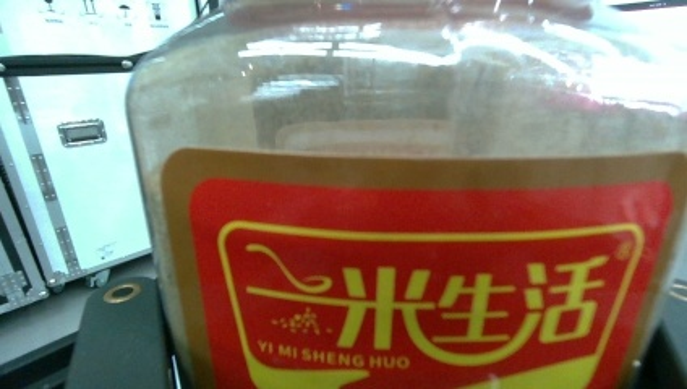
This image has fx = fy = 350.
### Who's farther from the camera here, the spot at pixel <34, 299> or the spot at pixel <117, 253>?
the spot at pixel <117, 253>

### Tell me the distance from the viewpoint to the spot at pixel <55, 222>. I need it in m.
1.44 metres

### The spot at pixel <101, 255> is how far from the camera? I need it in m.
1.61 metres

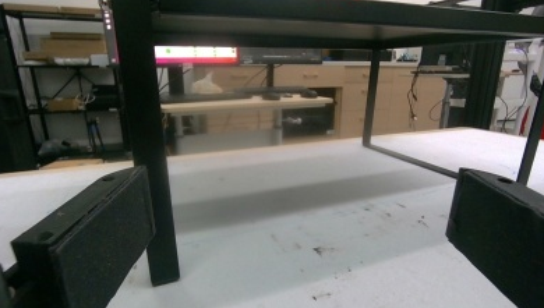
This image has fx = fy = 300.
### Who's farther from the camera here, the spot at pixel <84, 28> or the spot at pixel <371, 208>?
the spot at pixel <84, 28>

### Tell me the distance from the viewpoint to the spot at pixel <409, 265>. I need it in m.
0.18 metres

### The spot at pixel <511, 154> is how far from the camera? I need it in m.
0.42 metres

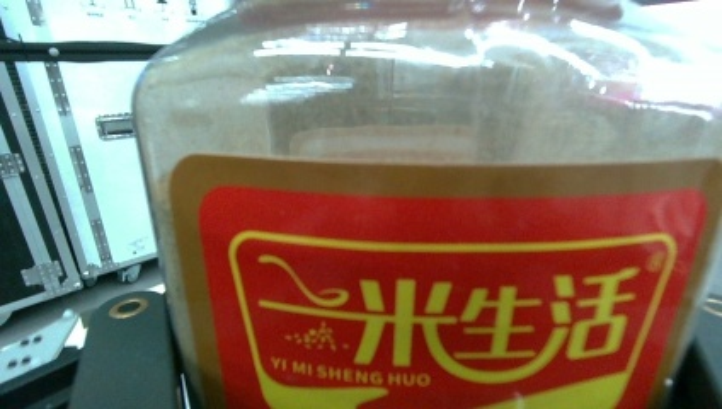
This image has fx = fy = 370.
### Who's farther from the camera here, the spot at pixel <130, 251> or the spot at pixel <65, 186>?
the spot at pixel <130, 251>

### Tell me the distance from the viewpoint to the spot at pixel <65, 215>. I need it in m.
1.44 metres

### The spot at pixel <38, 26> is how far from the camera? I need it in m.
1.21 metres

